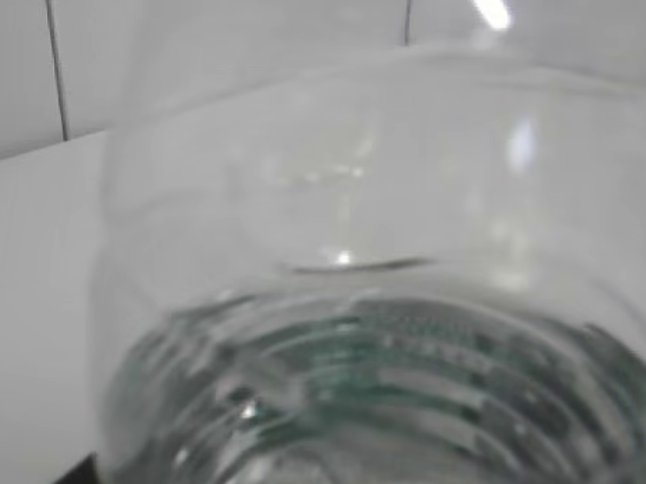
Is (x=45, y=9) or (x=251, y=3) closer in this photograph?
(x=45, y=9)

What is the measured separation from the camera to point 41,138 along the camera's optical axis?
0.393 meters

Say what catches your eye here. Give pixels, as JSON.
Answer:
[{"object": "bottle", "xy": [393, 377]}]

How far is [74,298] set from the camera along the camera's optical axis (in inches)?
10.09

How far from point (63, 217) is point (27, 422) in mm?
134

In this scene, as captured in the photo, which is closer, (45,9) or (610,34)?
(45,9)

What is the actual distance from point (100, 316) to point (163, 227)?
82 millimetres

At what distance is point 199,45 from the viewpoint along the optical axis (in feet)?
1.489

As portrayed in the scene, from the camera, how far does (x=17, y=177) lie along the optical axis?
0.348 metres

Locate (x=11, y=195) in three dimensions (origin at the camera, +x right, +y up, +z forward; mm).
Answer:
(-146, 22, 330)

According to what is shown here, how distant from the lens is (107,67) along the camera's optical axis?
16.36 inches

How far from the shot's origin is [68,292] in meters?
0.259

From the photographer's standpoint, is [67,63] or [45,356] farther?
[67,63]

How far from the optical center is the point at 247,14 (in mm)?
476

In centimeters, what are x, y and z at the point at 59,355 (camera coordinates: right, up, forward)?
(-8.5, -3.6, 22.6)

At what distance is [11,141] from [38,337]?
184 mm

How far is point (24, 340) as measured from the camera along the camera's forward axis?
233mm

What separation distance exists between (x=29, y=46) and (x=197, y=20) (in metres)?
0.115
